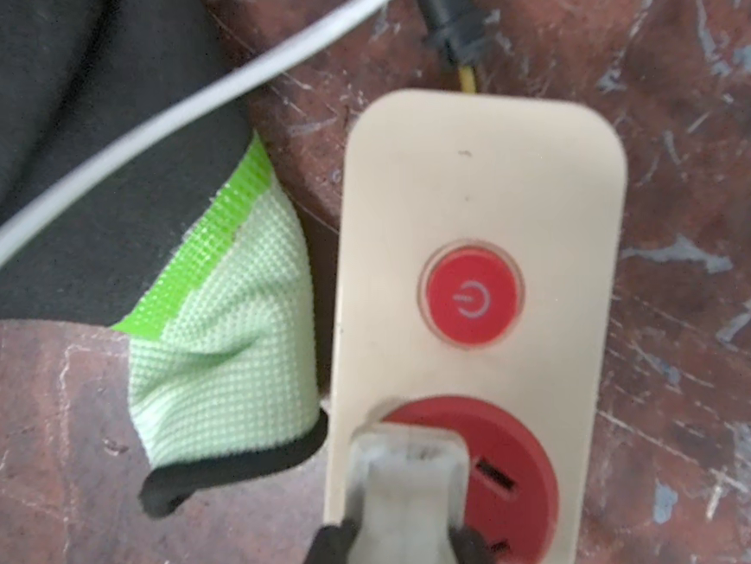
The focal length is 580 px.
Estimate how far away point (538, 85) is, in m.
0.12
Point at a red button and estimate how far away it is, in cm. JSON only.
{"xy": [474, 290], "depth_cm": 9.6}
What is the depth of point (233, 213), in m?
0.11
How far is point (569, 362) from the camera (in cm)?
9.8
